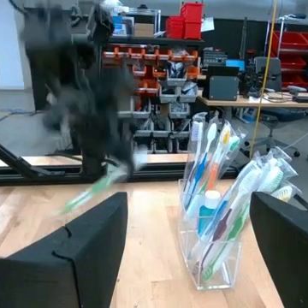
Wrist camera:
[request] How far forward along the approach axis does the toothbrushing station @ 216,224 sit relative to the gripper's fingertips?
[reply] 20 centimetres.
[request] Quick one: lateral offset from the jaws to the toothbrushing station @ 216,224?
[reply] 6 centimetres to the right.
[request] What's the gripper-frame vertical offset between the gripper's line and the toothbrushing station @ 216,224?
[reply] 15 centimetres down.
